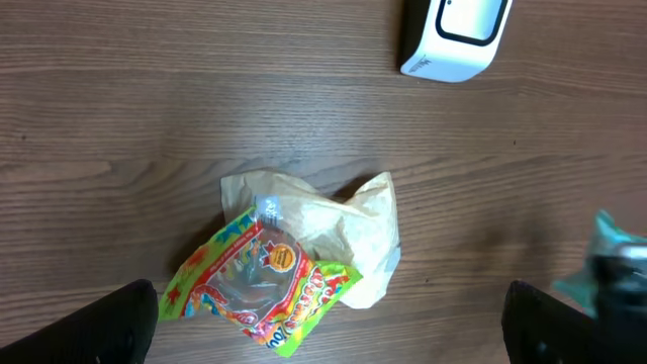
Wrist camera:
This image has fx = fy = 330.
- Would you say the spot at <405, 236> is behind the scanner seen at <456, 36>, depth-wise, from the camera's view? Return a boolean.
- true
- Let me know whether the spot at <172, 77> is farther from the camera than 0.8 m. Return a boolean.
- false
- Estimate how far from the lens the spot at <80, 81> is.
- ~0.31 m
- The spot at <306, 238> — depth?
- ~0.33 m
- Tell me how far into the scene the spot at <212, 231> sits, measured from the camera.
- ~0.35 m
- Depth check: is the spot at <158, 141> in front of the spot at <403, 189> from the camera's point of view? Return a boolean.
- true
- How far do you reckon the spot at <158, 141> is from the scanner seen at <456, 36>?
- ~0.32 m
